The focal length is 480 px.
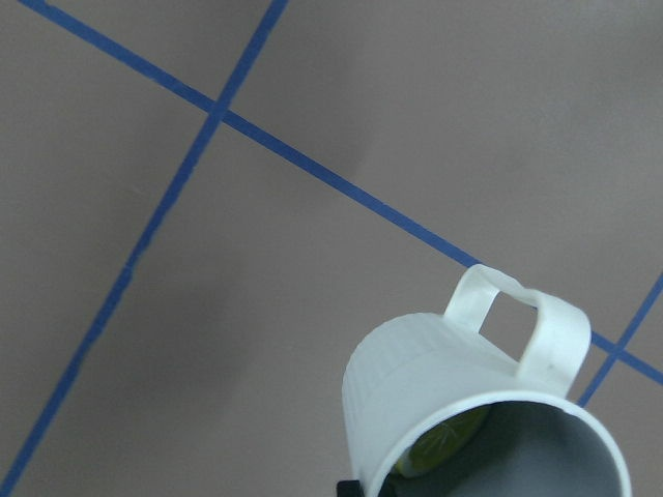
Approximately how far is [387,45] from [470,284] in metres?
0.212

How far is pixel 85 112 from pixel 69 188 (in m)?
0.056

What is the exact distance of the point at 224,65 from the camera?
34.6cm

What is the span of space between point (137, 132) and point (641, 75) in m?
0.395

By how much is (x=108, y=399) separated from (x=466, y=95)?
366 mm

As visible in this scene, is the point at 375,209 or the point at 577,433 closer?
the point at 577,433

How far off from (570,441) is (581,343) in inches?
1.76

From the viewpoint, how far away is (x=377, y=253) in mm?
384

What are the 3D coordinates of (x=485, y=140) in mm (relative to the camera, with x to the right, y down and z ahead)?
(121, -87, 379)

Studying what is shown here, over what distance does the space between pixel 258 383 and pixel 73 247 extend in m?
0.175

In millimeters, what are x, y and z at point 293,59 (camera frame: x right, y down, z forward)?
(-28, -140, 351)

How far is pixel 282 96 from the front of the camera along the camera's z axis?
1.162ft

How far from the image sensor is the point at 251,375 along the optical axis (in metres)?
0.389

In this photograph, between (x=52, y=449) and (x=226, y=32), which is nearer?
(x=226, y=32)

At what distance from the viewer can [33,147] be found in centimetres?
34.0

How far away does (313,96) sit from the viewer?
1.171 ft

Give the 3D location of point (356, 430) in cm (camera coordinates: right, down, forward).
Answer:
(0.9, 6.4, 17.2)

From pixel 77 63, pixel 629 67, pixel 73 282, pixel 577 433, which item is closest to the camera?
pixel 577 433

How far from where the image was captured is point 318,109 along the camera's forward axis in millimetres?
359

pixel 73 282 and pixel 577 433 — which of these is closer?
pixel 577 433

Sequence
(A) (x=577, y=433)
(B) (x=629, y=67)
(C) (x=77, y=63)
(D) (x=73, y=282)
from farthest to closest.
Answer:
(B) (x=629, y=67), (D) (x=73, y=282), (C) (x=77, y=63), (A) (x=577, y=433)

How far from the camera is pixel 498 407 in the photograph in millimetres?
208

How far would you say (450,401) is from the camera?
14.6 centimetres
